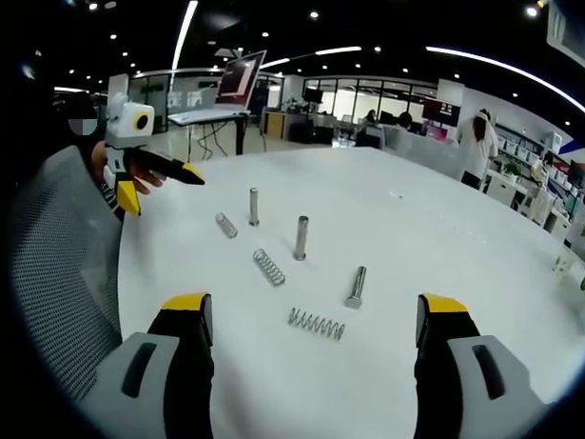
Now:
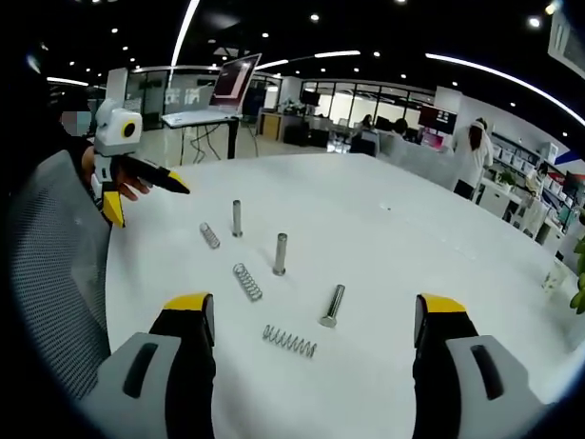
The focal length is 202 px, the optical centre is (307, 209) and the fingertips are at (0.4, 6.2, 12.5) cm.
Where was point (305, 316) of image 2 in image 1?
[330, 298]
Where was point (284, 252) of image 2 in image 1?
[305, 237]
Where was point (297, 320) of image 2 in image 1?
[322, 302]
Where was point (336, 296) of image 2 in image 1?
[359, 277]
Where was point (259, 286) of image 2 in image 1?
[281, 270]
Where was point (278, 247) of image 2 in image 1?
[298, 231]
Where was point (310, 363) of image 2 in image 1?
[337, 346]
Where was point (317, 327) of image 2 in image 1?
[342, 308]
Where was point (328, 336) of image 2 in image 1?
[354, 317]
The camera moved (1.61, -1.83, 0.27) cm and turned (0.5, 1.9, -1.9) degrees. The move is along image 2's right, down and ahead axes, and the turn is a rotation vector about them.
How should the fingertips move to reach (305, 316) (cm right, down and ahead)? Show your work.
In image 1: (330, 298)
Lens distortion: too large to triangulate
Depth ≈ 19.8 cm
Right of the camera ≈ -0.2 cm
Down from the camera ≈ 11.7 cm
From the fingertips = (right, down, depth) - fingertips = (-0.2, 11.7, 19.8) - (0.4, 6.2, 12.5) = (-0.6, 5.5, 7.3) cm
Between the fingers? no
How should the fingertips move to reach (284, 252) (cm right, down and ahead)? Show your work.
In image 1: (305, 237)
Lens distortion: too large to triangulate
Depth ≈ 23.6 cm
Right of the camera ≈ -2.7 cm
Down from the camera ≈ 5.2 cm
From the fingertips = (right, down, depth) - fingertips = (-2.7, 5.2, 23.6) - (0.4, 6.2, 12.5) = (-3.1, -1.0, 11.1) cm
Between the fingers? no
